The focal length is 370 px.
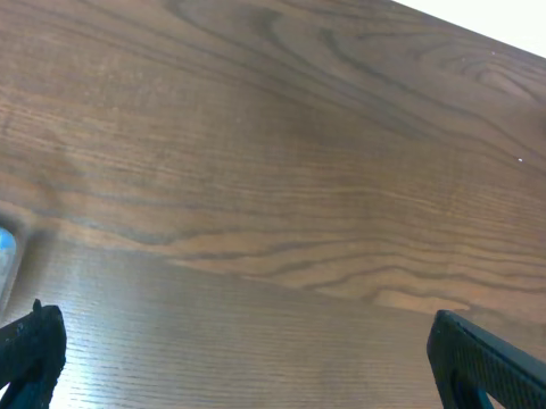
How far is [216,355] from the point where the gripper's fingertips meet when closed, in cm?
28.6

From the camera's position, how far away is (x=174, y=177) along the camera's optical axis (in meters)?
0.36

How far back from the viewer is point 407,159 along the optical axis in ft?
1.42

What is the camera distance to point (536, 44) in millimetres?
487

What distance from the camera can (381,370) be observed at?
0.40m

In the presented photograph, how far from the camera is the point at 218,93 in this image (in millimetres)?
376

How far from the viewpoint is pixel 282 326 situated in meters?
0.38

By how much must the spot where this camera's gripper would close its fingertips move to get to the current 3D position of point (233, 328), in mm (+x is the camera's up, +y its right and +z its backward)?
(-88, -32, -266)

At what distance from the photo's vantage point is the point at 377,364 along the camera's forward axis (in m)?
0.40

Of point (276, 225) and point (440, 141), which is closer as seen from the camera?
point (276, 225)

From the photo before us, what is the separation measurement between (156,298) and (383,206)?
0.853 ft

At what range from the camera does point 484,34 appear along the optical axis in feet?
1.57

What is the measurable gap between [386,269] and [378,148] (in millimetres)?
135

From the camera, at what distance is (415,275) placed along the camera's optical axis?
0.42m

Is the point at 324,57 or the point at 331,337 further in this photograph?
the point at 324,57

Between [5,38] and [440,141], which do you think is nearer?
[5,38]

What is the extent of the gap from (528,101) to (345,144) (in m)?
0.27

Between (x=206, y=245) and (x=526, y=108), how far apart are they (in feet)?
1.44

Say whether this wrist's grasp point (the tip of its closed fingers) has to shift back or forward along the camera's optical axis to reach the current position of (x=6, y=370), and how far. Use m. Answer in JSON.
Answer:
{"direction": "back", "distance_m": 0.025}

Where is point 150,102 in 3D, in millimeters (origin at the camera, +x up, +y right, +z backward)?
(101, -121, -356)

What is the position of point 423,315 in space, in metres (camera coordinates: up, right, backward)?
(-0.123, 0.166, -0.421)

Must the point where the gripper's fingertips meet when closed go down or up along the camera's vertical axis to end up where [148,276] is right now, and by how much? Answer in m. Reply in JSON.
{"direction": "down", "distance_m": 0.034}

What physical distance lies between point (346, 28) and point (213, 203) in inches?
9.94

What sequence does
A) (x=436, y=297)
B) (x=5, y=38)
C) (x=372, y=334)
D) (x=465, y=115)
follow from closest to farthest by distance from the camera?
(x=5, y=38) → (x=372, y=334) → (x=436, y=297) → (x=465, y=115)

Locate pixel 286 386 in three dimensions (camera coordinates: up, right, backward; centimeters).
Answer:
(-18.3, 1.3, -37.0)

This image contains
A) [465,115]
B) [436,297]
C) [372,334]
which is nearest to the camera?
[372,334]

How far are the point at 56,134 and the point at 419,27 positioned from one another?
423mm
